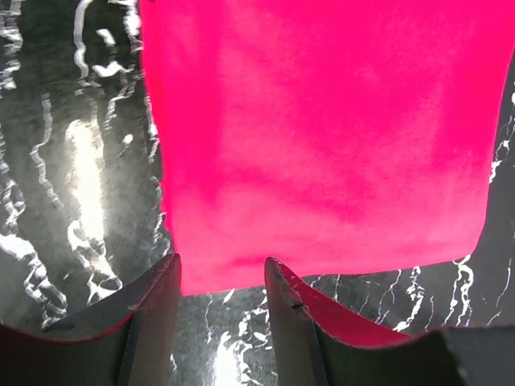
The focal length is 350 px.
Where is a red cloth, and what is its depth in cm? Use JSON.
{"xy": [327, 128], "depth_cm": 24.2}
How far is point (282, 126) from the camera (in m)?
0.237
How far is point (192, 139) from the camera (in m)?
0.232
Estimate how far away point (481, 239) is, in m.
0.328
